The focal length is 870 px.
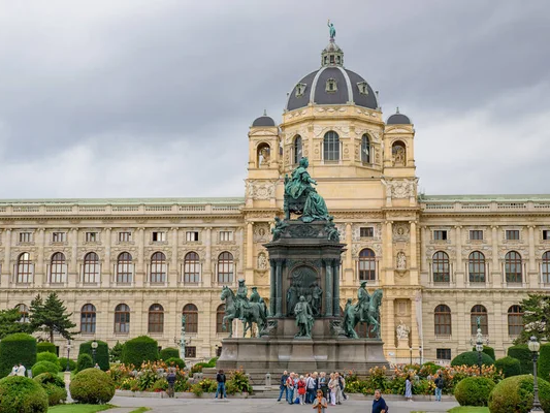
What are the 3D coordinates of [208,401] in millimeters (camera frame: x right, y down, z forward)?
(-2791, 8222, 36745)

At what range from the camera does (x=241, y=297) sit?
43497 mm

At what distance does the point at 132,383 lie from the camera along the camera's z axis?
4108cm

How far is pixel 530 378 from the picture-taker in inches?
1137

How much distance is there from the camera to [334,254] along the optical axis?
140 ft

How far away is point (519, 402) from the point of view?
91.5 feet

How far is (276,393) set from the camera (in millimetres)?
38594

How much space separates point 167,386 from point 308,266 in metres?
9.06

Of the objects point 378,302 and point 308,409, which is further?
point 378,302

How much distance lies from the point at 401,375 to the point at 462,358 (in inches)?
581

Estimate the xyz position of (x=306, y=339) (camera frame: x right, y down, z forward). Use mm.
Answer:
(1521, 6306, 41346)

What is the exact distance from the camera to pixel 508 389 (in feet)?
92.6

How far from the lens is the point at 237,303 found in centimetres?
4353

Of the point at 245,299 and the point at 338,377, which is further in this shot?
the point at 245,299

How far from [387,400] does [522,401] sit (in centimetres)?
1059

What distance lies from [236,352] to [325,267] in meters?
5.97

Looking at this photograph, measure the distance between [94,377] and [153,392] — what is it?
554 cm

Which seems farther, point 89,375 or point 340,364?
point 340,364

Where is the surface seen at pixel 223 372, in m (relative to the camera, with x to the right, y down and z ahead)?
(-2.28, 7.32, 38.43)

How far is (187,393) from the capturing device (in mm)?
39211

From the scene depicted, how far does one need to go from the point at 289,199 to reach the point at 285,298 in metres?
5.31
